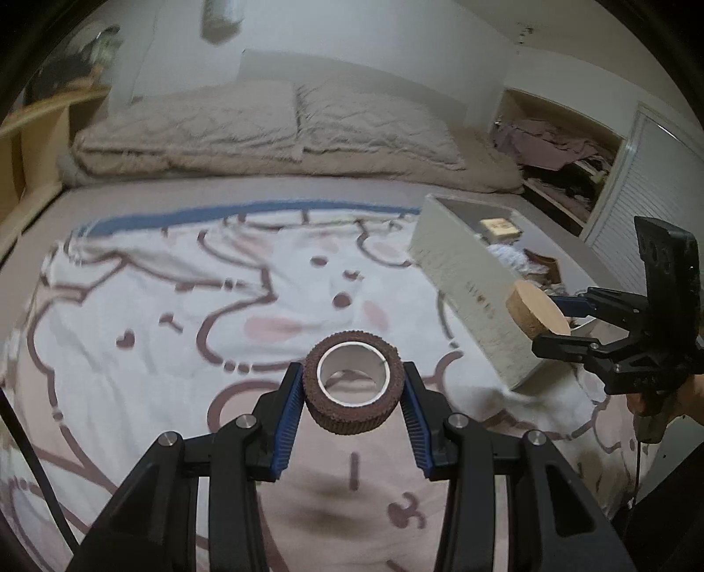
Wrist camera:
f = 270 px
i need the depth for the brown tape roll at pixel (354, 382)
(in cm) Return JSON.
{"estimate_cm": 25.9}
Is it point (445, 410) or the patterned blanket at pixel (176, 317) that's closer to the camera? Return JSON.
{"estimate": "point (445, 410)"}
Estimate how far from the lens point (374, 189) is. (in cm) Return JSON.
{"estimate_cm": 72.1}
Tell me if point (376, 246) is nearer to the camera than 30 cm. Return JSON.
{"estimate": false}
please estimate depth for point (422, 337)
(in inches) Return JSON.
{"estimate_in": 12.7}
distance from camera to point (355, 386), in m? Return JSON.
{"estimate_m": 0.255}
